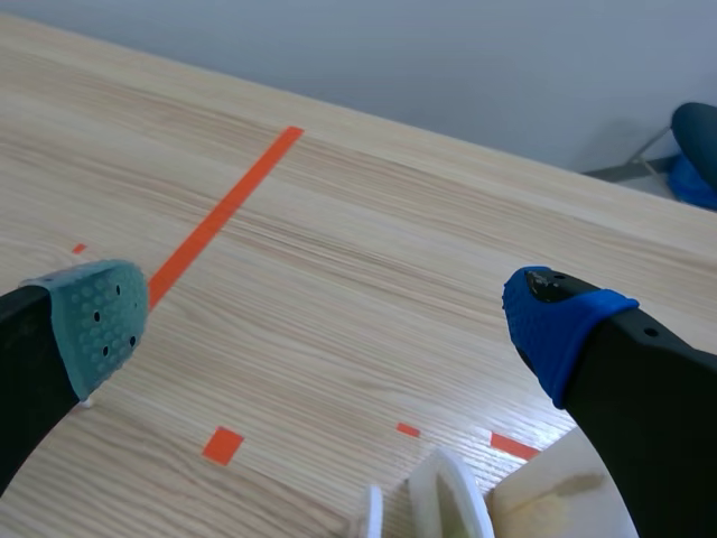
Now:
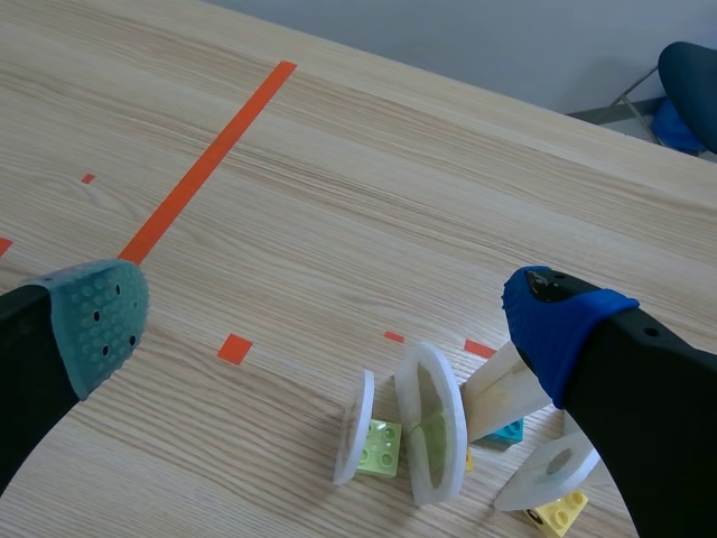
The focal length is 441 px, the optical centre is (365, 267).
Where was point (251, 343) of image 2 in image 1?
[242, 438]
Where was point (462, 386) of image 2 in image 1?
[489, 493]
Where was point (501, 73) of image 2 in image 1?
[512, 135]
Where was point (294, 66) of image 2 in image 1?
[301, 131]
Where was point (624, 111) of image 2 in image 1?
[639, 169]
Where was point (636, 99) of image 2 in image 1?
[651, 157]
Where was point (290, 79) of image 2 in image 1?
[297, 143]
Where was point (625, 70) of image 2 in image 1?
[637, 129]
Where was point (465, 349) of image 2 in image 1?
[492, 444]
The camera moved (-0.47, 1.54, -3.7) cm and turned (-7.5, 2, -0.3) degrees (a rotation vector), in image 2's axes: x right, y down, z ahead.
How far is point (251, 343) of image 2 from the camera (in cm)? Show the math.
In image 1: (242, 438)
Lens distortion: small
Corrected for the turn = (242, 438) rotated by (7.5, -2, 0.3) degrees = (230, 375)
Shift in y = 375 − 343 = 32 px
Pixels from centre = 375 − 267 = 108 px
Depth = (focal length × move down − pixels from centre × move ahead) / shift = (441 × 1.54 − 108 × (-3.7)) / 32 = (679.14 − (-399.6)) / 32 = 1078.74 / 32 = 33.7 cm
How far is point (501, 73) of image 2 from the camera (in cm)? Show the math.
In image 1: (512, 135)
Lens distortion: small
Corrected for the turn = (512, 135) rotated by (7.5, -2, 0.3) degrees = (503, 72)
Shift in x = 503 − 501 = 2 px, too small to triangulate
Depth ≈ 130.3 cm
